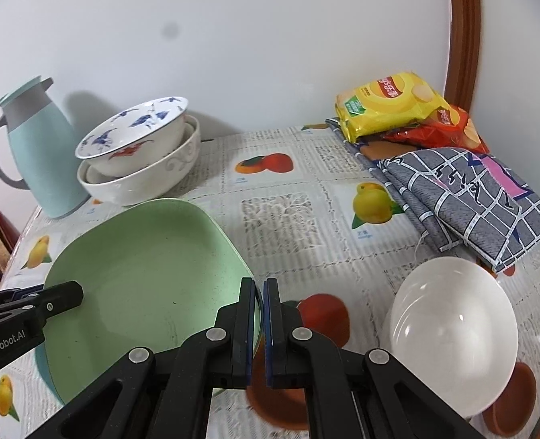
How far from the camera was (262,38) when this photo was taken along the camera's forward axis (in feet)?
1.105

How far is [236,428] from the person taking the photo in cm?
13.3

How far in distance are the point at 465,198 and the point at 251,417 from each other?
32.5cm

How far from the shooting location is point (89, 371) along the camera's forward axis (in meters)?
0.106

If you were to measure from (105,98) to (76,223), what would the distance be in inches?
9.07

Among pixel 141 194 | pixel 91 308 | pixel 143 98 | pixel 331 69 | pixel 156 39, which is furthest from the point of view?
pixel 331 69

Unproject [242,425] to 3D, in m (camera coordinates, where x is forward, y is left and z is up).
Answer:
(0.135, 0.018, -0.152)

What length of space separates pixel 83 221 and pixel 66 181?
81 millimetres

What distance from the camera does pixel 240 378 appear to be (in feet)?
0.201

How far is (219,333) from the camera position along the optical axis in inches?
2.89

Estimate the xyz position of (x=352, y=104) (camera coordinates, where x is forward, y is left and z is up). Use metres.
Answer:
(0.345, -0.130, 0.179)

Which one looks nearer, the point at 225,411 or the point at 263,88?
the point at 225,411

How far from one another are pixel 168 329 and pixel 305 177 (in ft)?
0.834

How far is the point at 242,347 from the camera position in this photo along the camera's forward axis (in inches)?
2.78

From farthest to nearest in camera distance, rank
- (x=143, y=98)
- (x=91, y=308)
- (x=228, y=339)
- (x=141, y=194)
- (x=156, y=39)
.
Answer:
(x=143, y=98)
(x=156, y=39)
(x=141, y=194)
(x=91, y=308)
(x=228, y=339)

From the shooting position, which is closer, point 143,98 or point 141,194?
point 141,194

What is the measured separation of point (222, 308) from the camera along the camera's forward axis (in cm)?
9.1

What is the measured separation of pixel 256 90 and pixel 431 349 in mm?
449

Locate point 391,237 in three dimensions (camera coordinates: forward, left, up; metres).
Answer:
(0.249, -0.134, -0.019)

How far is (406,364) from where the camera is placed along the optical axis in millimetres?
155

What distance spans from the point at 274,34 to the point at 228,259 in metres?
0.385

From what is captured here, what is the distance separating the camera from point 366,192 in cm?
29.0
